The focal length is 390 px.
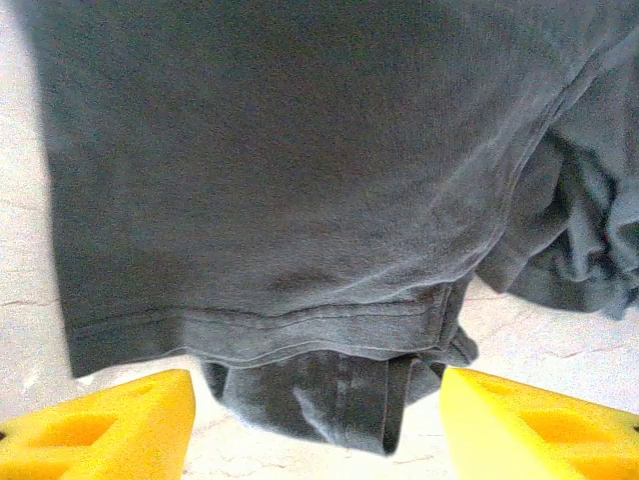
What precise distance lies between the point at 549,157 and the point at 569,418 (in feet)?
0.517

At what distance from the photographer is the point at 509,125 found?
0.132 meters

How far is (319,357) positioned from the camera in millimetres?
179

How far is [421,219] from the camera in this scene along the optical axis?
137mm

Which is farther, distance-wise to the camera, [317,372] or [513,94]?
[317,372]

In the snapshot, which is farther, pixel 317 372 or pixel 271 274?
pixel 317 372

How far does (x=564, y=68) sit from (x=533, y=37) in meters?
0.019

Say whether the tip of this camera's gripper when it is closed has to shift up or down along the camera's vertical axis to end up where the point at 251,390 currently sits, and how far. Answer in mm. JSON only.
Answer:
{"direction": "down", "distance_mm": 35}

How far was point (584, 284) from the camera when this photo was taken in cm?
24.1

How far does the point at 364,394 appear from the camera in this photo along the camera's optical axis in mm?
174

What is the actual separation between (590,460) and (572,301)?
0.217 m

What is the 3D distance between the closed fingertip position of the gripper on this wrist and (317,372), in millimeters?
90

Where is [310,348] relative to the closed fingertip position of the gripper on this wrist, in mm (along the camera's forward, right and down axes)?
(77, -2, 11)

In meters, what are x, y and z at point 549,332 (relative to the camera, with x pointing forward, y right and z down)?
(0.247, 0.150, 0.058)

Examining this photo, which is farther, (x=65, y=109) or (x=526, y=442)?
(x=65, y=109)

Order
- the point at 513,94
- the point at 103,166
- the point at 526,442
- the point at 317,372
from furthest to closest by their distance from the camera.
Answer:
1. the point at 317,372
2. the point at 103,166
3. the point at 513,94
4. the point at 526,442

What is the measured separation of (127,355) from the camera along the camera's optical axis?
0.167 m

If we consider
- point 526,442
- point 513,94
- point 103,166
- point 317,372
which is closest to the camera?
point 526,442

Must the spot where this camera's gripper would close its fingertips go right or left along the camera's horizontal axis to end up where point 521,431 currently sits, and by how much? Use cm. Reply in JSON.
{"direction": "right", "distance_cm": 3.2}

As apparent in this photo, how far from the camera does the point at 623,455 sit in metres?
0.057

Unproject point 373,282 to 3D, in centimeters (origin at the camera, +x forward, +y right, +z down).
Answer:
(14.8, 2.3, 1.6)

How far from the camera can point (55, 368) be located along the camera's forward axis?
0.171 meters

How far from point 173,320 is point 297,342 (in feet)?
0.174

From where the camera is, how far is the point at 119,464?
6.0 cm

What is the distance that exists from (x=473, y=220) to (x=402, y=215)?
1.11 inches

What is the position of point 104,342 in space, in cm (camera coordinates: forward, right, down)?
(16.3, -8.8, 4.2)

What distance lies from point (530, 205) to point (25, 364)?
0.253 meters
